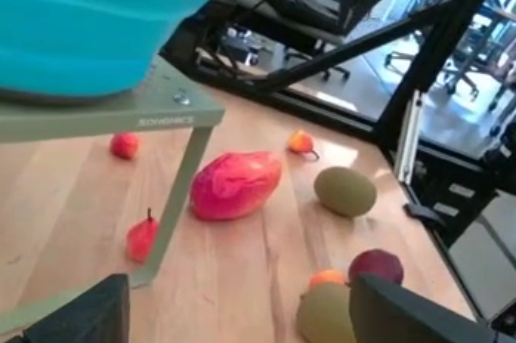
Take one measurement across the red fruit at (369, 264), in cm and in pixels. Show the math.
Actual span ≈ 4.3 cm
Endpoints: (351, 264), (401, 266)
Span in pixels = √((401 − 351)² + (266 − 264)²) = 50 px
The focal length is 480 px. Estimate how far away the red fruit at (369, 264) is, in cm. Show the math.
Distance = focal length × actual span ÷ span in pixels = 480 × 4.3 ÷ 50 = 41.3 cm
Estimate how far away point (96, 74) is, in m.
0.206
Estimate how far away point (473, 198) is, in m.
0.835
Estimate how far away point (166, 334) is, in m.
0.333
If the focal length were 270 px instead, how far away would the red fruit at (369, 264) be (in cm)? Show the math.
Distance = focal length × actual span ÷ span in pixels = 270 × 4.3 ÷ 50 = 23.2 cm
